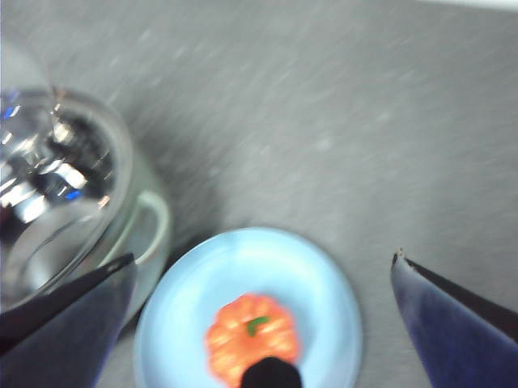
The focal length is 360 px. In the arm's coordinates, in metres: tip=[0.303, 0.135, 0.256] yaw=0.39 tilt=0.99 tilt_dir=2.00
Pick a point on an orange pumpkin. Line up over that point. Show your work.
Orange pumpkin: at (252, 329)
Going straight down, the gripper lands at: (275, 375)
Offset right in the picture ≈ -0.016 m
Offset up in the picture ≈ 0.023 m
Picture right, in the arm's axes = (cos(yaw), sin(yaw)) = (cos(0.39), sin(0.39)) = (0.925, 0.380)
Picture up, in the arm's axes = (-sin(yaw), cos(yaw)) = (-0.380, 0.925)
Move = offset right × picture right + offset up × picture up = -0.016 × (0.925, 0.380) + 0.023 × (-0.380, 0.925) = (-0.024, 0.015) m
Goal = tip + move = (0.303, 0.135) + (-0.024, 0.015) = (0.279, 0.150) m
Length of the move = √((-0.024)² + 0.015²) = 0.028 m
Lined up already (within 0.02 m)? 0.028 ≥ 0.02, so no
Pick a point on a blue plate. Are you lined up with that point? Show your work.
Blue plate: at (273, 263)
Going straight down, the gripper lands at: (275, 375)
Offset right in the picture ≈ 0.000 m
Offset up in the picture ≈ 0.104 m
Picture right, in the arm's axes = (cos(yaw), sin(yaw)) = (cos(0.39), sin(0.39)) = (0.925, 0.380)
Picture up, in the arm's axes = (-sin(yaw), cos(yaw)) = (-0.380, 0.925)
Move = offset right × picture right + offset up × picture up = 0.000 × (0.925, 0.380) + 0.104 × (-0.380, 0.925) = (-0.040, 0.096) m
Goal = tip + move = (0.303, 0.135) + (-0.040, 0.096) = (0.263, 0.231) m
Length of the move = √((-0.040)² + 0.096²) = 0.104 m
Lined up (within 0.02 m)? 0.104 ≥ 0.02, so no
